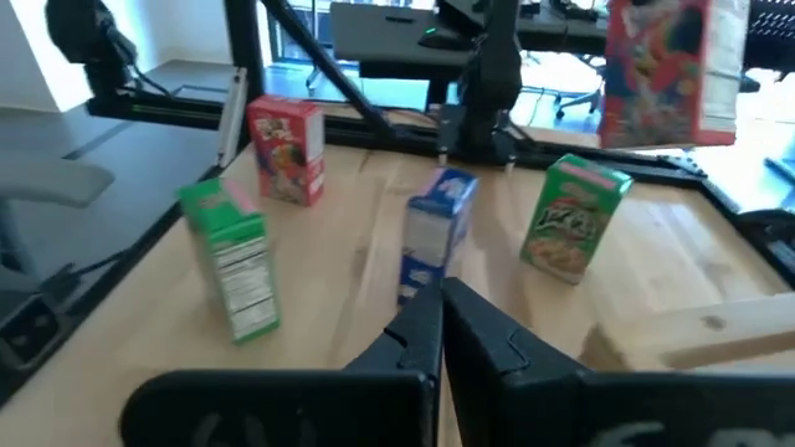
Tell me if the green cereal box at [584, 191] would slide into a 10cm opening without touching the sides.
Yep.
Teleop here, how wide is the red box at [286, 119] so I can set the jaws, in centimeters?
Approx. 7.9cm.
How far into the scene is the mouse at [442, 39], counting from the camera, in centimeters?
Approx. 95.0cm.
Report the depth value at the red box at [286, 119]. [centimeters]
Approx. 45.2cm.
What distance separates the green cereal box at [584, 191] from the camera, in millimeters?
Approx. 390mm.
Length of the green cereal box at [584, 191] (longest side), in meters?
Approx. 0.128m.
